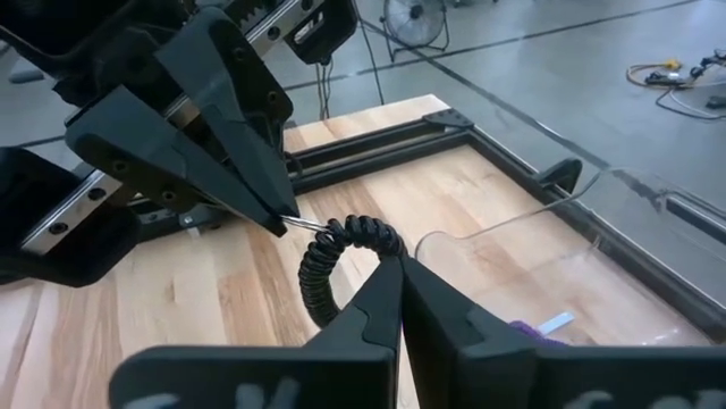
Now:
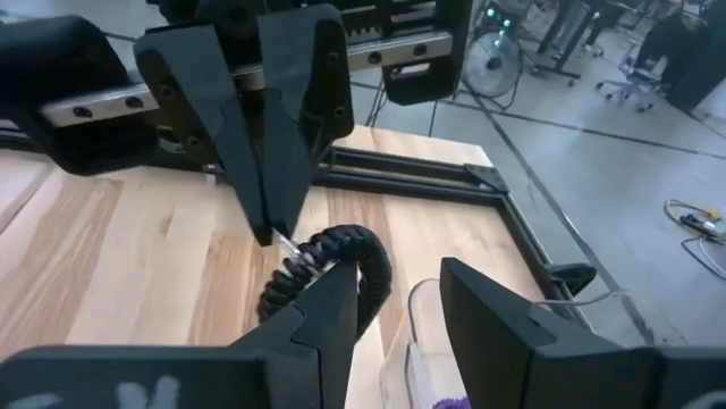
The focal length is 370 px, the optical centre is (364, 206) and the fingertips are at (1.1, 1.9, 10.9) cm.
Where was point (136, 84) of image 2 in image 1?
[89, 176]
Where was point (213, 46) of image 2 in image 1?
[134, 101]
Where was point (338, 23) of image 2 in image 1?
[226, 19]
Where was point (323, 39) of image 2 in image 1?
[222, 41]
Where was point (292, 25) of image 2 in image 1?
[188, 44]
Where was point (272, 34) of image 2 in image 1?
[177, 62]
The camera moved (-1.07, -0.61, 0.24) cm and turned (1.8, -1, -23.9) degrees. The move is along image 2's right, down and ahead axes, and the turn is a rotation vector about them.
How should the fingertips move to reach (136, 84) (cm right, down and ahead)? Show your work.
Match in image 1: (89, 176)
Lens distortion: small
Corrected for the turn = (89, 176) rotated by (-1.8, 1, 23.9) degrees = (133, 82)
Shift in x = 133 - 136 = -3 px, too small to triangulate
Depth by eye: about 15.1 cm
Right of the camera = (x - centre x) * depth / focal length = (136 - 364) * 15.1 / 370 = -9.3 cm
Down from the camera = (y - centre y) * depth / focal length = (84 - 206) * 15.1 / 370 = -5.0 cm
Offset = (right, down, depth) - fingertips = (-9.3, -5.0, 15.1) - (1.1, 1.9, 10.9) = (-10.4, -6.9, 4.2) cm
Is that point where the fingertips would close? no
